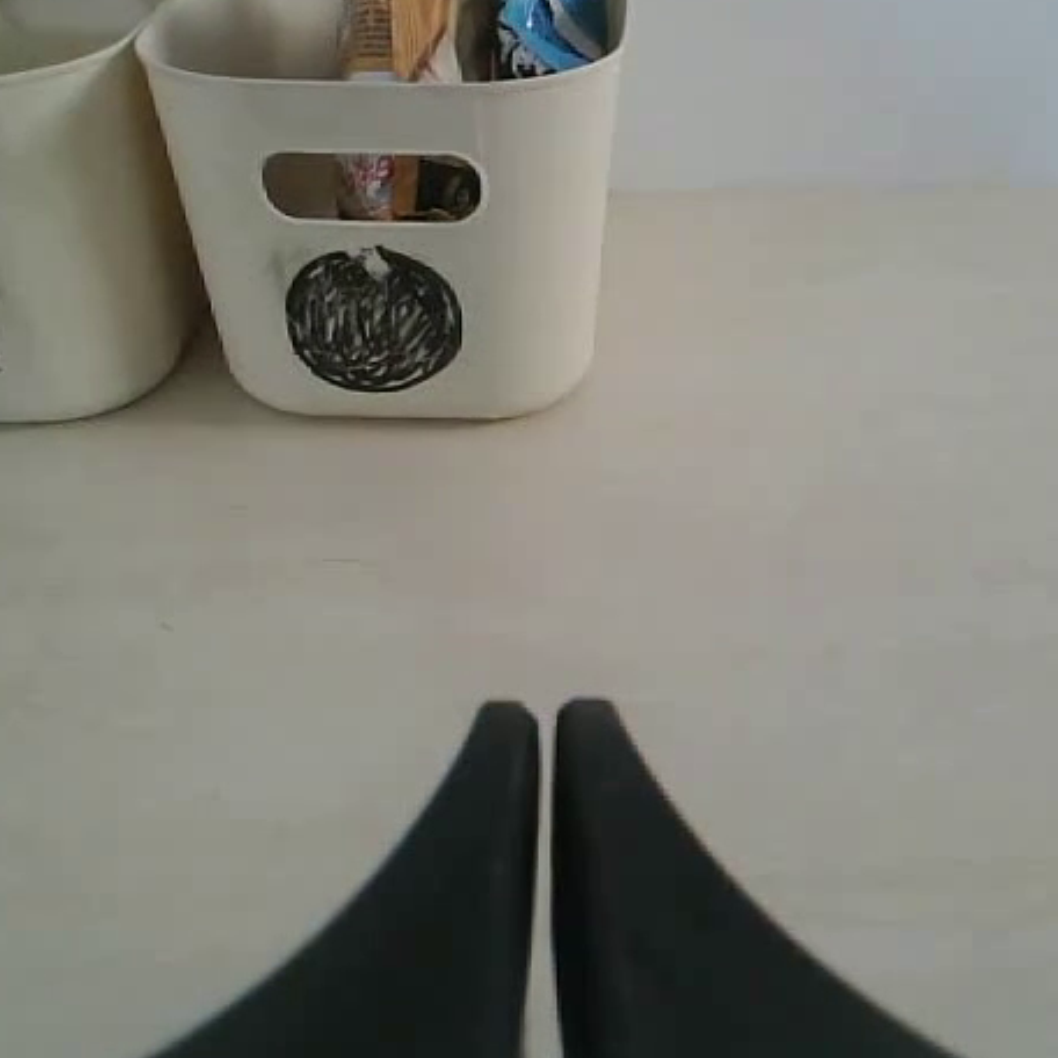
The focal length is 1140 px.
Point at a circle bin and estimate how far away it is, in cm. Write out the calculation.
Location: (530, 242)
Opposite edges: (184, 192), (606, 192)
Size in the image = 606 − 184 = 422 px
Actual size ≈ 15.6 cm
Distance = focal length × actual size / size in the image = 1140 × 15.6 / 422 = 42.1 cm
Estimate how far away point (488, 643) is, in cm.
37.0
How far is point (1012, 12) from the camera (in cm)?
62.1
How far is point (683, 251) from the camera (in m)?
0.61
